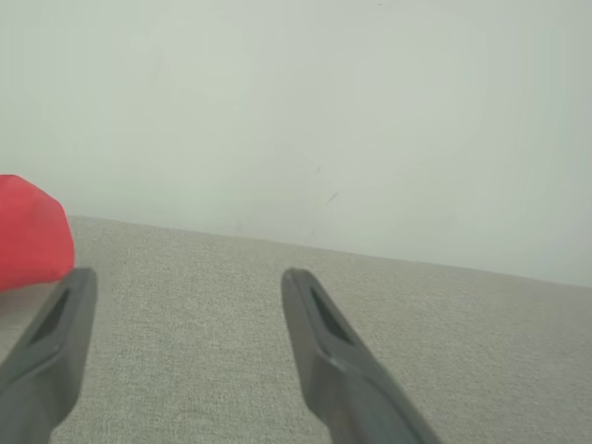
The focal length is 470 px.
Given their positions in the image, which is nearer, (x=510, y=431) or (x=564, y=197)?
(x=510, y=431)

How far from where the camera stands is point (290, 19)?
22.99 inches

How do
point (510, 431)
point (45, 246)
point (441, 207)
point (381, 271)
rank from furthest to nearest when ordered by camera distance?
point (441, 207) → point (381, 271) → point (510, 431) → point (45, 246)

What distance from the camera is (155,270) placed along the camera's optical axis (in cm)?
36.2

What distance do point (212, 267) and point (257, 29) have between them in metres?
0.325

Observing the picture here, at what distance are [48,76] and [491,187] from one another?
61.7 centimetres

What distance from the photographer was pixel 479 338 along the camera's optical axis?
40.7 centimetres

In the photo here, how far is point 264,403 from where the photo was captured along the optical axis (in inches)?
10.41

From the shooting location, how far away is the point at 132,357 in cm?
26.4

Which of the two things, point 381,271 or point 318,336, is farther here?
point 381,271

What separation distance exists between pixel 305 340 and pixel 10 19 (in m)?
0.585

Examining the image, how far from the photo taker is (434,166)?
27.72 inches

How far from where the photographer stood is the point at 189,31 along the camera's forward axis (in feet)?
1.829

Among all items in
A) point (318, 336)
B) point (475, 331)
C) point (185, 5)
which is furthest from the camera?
point (185, 5)

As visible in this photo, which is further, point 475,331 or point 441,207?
point 441,207

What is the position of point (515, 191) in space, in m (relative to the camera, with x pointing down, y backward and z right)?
(-0.040, -0.750, 0.301)

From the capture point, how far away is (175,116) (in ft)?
1.931

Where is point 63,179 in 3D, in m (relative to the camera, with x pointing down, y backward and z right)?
(-0.062, -0.577, -0.307)

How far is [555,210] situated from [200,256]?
1.919ft

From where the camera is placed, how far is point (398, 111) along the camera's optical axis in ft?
2.170

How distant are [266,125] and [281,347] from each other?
374mm

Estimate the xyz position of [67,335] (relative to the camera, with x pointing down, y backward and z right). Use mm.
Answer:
(20, -76, -41)

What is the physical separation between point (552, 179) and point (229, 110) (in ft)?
1.542
